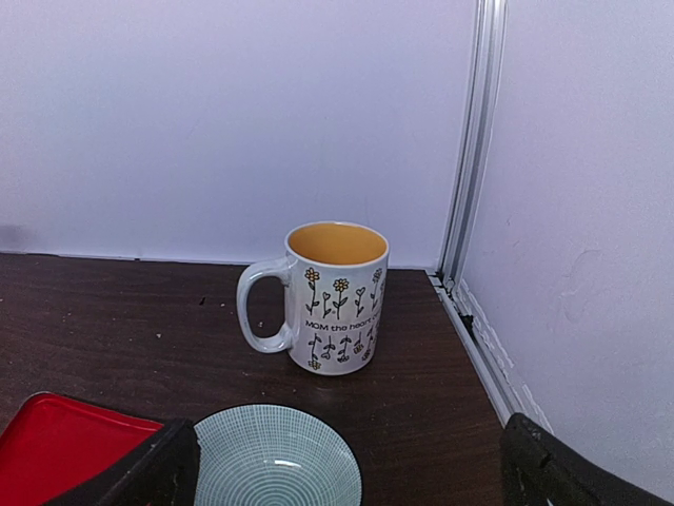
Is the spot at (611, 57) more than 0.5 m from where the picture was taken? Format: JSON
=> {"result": false}
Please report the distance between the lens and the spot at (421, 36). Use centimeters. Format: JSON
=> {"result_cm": 40.2}
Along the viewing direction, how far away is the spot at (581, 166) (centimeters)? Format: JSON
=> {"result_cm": 26.8}
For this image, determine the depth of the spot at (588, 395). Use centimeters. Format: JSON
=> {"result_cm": 24.5}
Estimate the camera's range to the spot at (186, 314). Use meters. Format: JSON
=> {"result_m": 0.380}
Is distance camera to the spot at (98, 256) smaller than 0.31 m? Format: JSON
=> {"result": false}
